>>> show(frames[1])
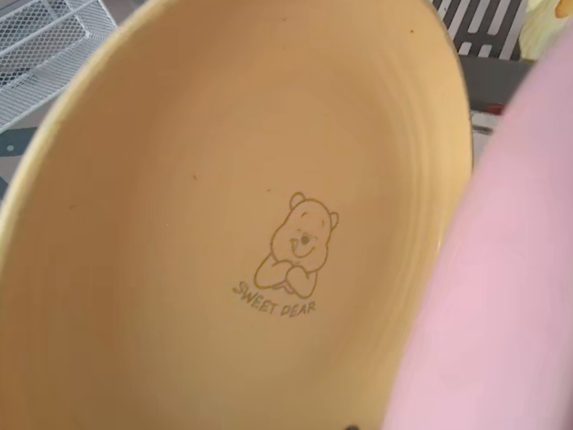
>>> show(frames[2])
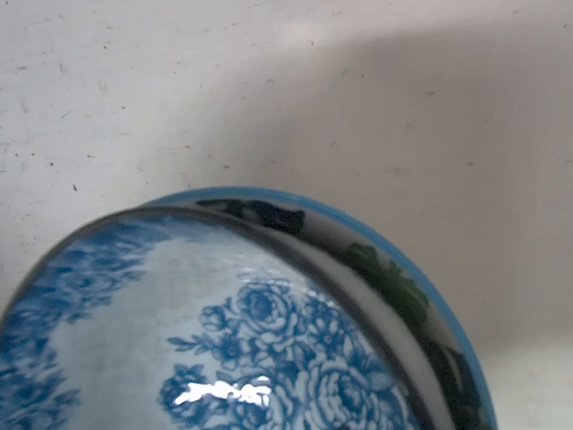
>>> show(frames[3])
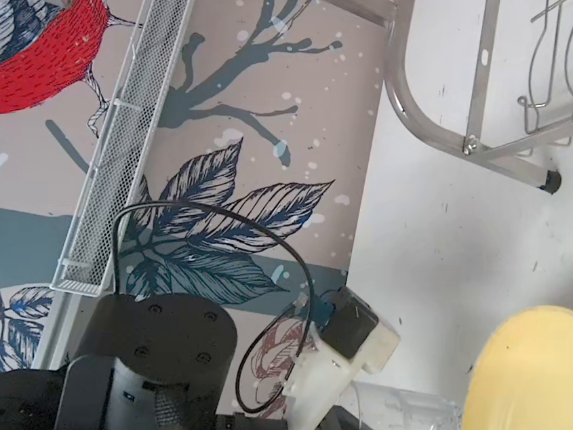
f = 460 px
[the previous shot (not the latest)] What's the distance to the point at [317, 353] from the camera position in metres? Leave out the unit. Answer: 0.133
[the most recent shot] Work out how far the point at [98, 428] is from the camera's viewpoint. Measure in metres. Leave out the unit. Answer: 0.256
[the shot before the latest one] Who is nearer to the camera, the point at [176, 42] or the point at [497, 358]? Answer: point at [497, 358]
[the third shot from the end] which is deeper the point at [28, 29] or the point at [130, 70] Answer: point at [28, 29]
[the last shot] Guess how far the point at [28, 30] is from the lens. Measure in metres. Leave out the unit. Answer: 0.746
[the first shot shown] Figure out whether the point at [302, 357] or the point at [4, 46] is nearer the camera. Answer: point at [302, 357]
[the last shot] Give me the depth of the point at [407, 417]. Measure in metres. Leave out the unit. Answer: 0.340
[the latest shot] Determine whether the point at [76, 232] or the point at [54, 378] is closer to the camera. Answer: point at [54, 378]
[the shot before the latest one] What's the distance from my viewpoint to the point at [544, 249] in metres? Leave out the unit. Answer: 0.132
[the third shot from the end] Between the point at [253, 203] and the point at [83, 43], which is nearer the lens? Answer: point at [253, 203]
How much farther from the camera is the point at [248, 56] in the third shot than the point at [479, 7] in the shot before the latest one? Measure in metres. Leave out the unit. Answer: 0.662
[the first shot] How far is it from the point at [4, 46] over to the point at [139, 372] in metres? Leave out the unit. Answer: 0.487
